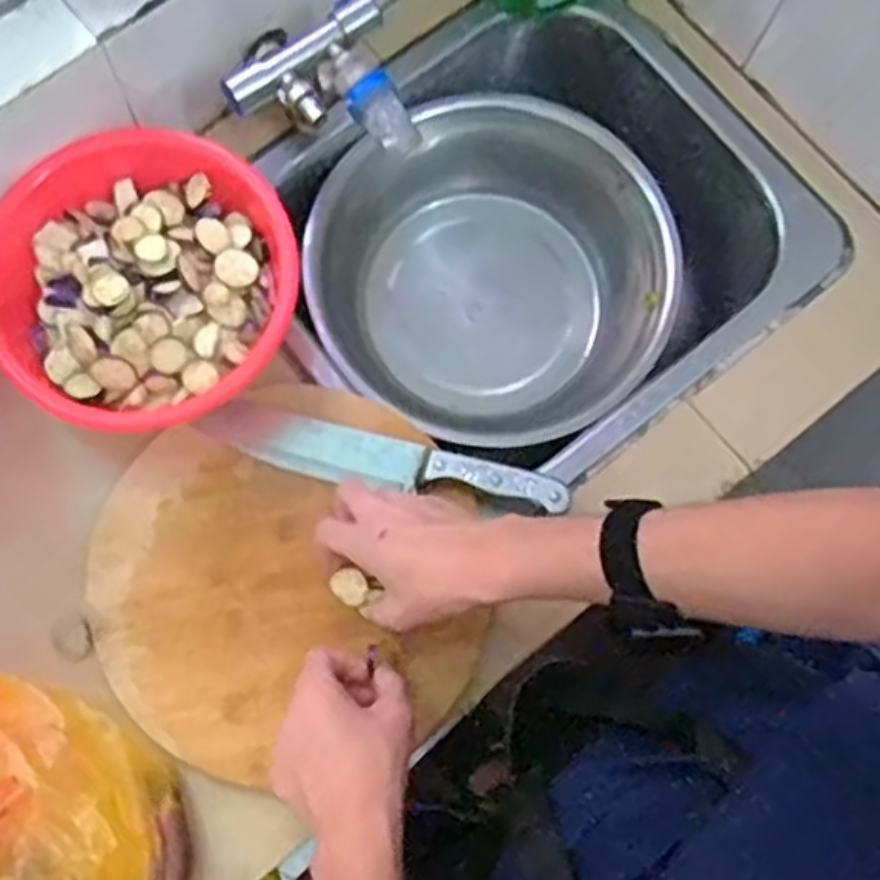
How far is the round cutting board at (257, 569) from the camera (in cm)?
69.7
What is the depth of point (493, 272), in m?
0.77
